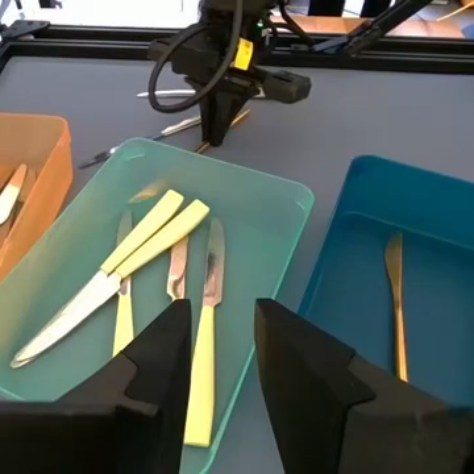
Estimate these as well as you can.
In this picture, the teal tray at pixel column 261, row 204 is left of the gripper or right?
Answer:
right
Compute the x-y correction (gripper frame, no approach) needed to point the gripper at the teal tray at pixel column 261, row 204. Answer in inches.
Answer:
right: 2.5 inches, down: 1.9 inches
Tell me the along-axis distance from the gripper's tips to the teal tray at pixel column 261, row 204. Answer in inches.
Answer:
11.4 inches
